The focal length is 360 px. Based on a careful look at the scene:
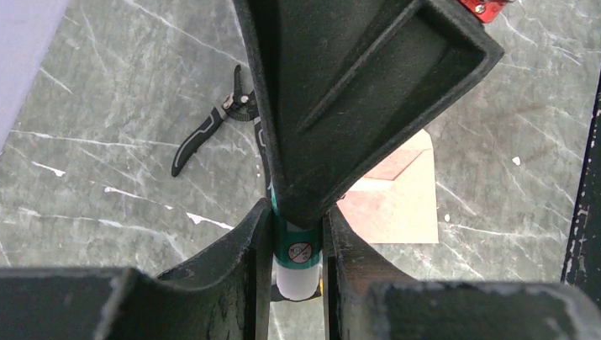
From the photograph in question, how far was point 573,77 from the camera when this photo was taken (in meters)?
0.421

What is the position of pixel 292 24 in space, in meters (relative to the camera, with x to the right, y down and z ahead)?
(-0.002, -0.037, 0.093)

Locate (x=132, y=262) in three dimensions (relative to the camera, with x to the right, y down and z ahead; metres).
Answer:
(-0.202, 0.111, 0.446)

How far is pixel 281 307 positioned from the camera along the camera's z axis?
41.7 cm

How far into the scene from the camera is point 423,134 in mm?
427

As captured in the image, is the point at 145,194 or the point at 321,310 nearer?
the point at 321,310

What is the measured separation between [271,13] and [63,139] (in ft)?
1.633

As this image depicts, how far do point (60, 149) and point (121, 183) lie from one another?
10.1cm

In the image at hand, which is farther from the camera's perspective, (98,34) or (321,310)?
(98,34)

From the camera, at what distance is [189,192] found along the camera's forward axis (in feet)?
1.486

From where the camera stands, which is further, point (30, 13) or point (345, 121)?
point (30, 13)

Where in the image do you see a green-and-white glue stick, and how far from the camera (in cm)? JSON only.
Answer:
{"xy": [298, 256], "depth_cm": 14.1}

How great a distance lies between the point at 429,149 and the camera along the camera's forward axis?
42.5 centimetres

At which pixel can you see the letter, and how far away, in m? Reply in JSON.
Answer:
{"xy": [404, 212], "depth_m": 0.416}

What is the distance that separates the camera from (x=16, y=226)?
0.472 m

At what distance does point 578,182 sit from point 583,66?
14.5 centimetres

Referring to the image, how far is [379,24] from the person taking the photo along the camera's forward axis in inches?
3.55

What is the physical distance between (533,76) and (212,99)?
0.402 metres

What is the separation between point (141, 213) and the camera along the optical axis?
45.6 centimetres
